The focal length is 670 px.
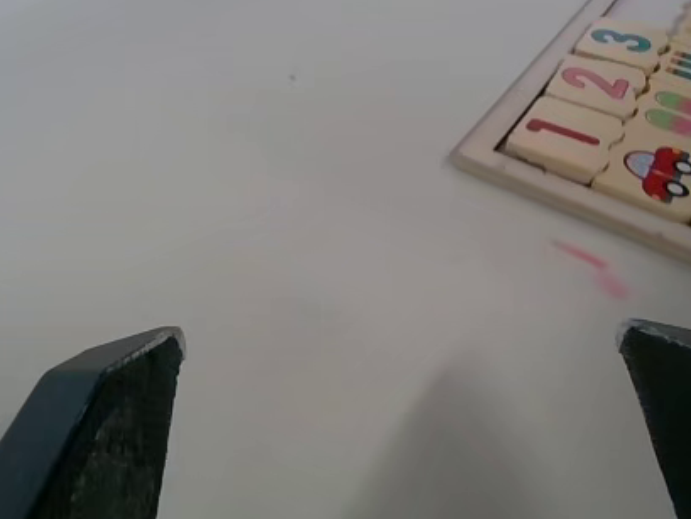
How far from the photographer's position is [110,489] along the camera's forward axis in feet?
0.232

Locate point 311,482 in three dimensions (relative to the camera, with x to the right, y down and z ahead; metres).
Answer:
(-0.006, 0.039, 0.116)

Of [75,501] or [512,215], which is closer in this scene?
[75,501]

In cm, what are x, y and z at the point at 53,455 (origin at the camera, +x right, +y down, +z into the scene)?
(-2.7, 1.8, 6.1)

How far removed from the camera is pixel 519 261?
162 millimetres

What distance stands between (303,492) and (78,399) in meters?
0.057

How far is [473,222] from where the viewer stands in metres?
0.171

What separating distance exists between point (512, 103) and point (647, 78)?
0.193 ft

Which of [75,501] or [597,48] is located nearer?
[75,501]

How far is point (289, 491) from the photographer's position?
11.5 centimetres

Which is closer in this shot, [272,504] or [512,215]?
[272,504]

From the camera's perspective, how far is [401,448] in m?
0.123

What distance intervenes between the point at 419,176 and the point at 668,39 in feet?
0.483

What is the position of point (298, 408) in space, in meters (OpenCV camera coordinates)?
(-0.009, 0.029, 0.127)

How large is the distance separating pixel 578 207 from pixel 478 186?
0.088 ft

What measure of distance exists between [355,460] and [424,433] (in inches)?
0.58

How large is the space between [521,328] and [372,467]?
0.049m

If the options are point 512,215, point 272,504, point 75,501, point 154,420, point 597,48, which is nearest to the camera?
point 75,501

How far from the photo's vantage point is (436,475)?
120mm

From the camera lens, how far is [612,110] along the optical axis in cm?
21.2

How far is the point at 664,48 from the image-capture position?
0.822ft

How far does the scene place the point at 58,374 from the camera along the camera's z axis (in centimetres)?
7.3

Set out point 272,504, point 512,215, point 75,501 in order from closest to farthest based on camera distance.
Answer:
1. point 75,501
2. point 272,504
3. point 512,215
